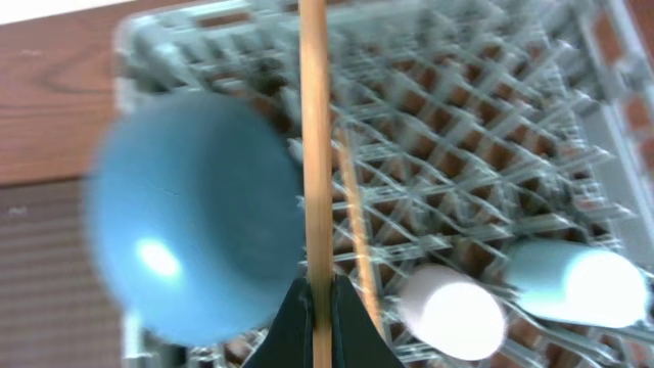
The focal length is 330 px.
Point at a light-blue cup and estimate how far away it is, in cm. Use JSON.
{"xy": [196, 214], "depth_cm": 19.7}
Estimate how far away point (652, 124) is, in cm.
31.0
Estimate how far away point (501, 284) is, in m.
0.337
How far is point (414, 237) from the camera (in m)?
0.359
